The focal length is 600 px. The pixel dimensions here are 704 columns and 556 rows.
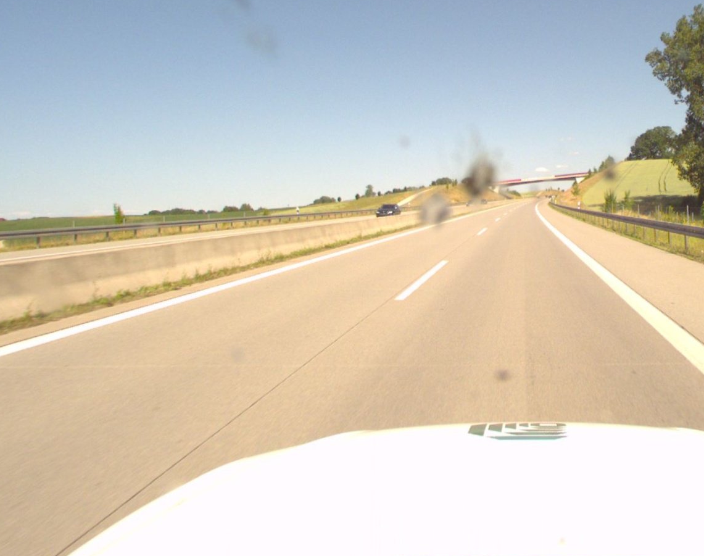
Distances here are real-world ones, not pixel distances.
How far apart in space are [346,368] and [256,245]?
35.9 ft

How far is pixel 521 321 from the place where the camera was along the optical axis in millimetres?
7367

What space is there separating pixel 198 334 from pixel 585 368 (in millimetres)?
4686

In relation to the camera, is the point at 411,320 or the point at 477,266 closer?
the point at 411,320

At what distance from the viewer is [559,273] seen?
465 inches

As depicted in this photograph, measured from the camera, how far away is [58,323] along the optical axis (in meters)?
9.27

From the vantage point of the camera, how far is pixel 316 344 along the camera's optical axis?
6.96 meters

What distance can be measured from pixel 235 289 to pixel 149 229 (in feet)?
80.6

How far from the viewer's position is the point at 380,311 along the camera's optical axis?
8721mm

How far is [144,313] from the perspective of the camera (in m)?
9.74

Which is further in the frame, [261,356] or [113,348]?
[113,348]

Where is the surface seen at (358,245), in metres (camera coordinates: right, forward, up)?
(0.37, 22.26, 1.18)

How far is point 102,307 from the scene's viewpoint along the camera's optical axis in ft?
34.1

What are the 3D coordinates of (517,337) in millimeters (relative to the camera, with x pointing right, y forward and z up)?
(1864, 6589, -670)

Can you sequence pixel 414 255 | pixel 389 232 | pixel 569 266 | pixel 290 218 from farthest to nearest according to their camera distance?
pixel 290 218, pixel 389 232, pixel 414 255, pixel 569 266

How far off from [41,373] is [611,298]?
7.00 m

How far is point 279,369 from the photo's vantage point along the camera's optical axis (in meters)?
6.00

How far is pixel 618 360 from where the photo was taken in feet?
17.6

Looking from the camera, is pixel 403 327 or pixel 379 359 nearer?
pixel 379 359

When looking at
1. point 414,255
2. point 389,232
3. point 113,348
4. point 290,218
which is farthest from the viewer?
point 290,218

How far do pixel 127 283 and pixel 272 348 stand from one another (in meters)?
5.52

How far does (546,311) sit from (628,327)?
1488 mm

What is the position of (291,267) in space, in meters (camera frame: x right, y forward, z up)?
(-1.27, 15.19, 0.28)
